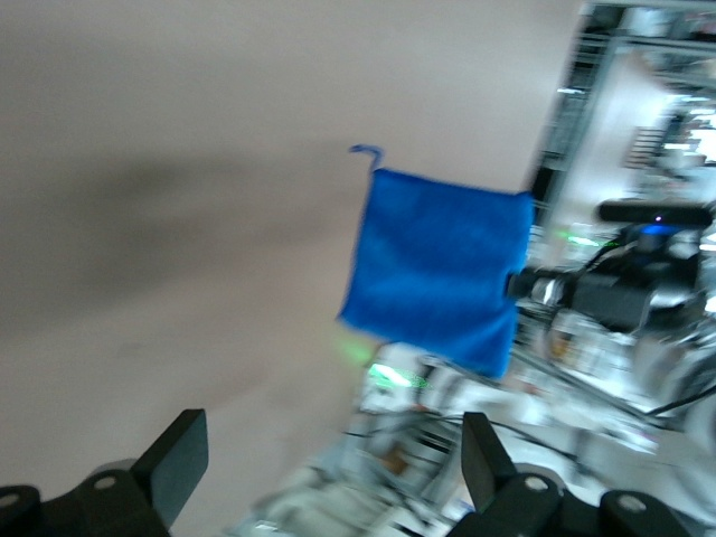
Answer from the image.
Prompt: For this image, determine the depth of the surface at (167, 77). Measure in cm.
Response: 44.5

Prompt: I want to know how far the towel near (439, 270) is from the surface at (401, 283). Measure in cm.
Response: 3.9

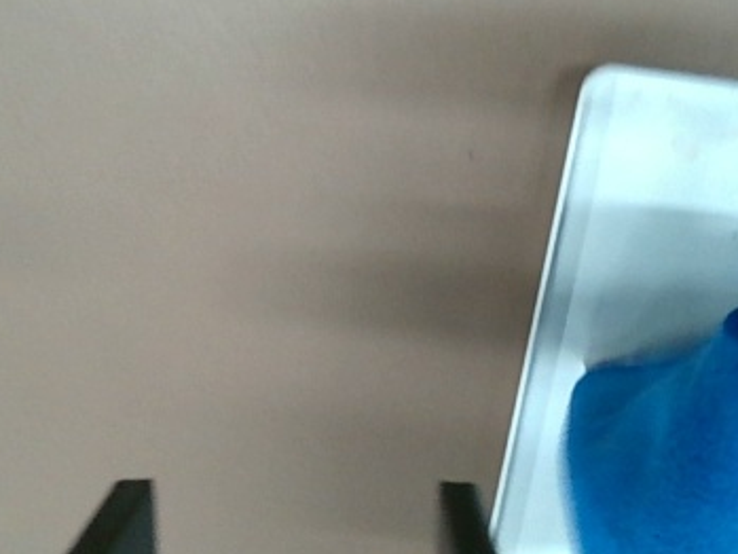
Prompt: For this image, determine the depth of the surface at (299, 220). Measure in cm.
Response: 33.8

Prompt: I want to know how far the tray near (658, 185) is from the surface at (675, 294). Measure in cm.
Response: 4.6

